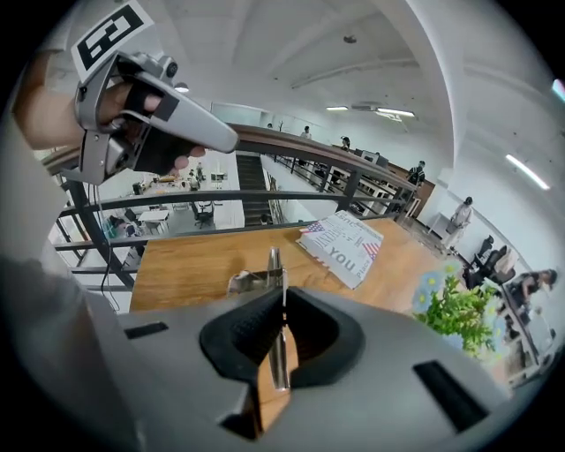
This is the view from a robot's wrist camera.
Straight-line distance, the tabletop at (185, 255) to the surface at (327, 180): two hundred seventy-six centimetres.
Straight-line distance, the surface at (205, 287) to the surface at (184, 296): three centimetres.
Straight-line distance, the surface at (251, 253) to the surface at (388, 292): thirty-three centimetres.
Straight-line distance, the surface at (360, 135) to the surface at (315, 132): one hundred eighty-eight centimetres.
